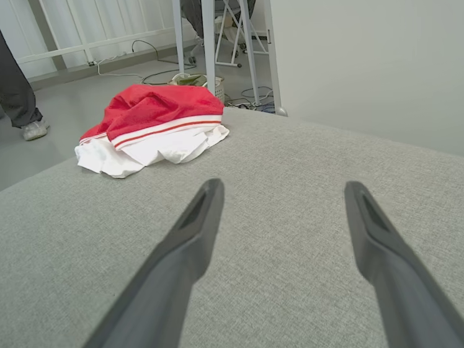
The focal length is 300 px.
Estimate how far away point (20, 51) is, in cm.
234.1
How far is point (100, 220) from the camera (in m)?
0.321
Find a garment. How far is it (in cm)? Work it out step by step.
Pixel: (159, 125)
Opposite edges: (79, 143), (222, 107)
Apparent size = √((222 - 79)² + (143 - 107)²) = 147 px
True size ≈ 22.0 cm
Distance = focal length · true size / apparent size = 300 · 22.0 / 147 = 44.9 cm
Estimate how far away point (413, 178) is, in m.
0.319
